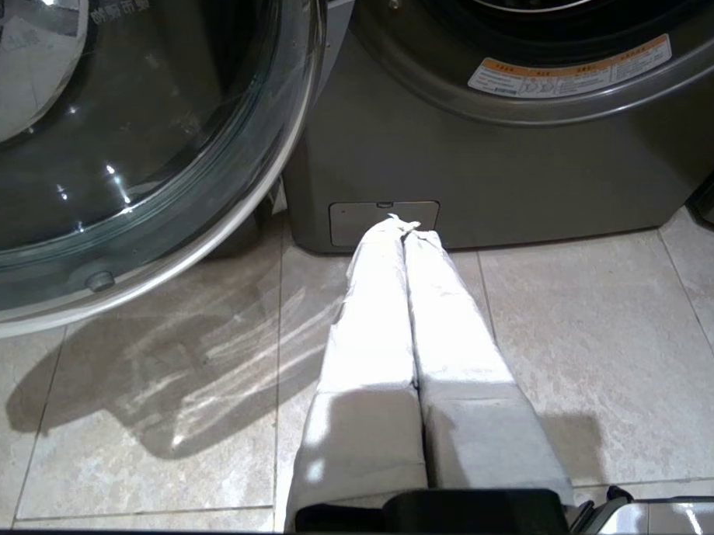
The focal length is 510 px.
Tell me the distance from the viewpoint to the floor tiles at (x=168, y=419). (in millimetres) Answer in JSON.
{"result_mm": 704}
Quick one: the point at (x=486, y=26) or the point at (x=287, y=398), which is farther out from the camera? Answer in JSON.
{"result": "point at (x=287, y=398)"}
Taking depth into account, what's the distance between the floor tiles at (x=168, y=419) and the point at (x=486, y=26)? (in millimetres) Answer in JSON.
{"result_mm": 643}
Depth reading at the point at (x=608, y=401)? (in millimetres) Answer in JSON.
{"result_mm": 727}
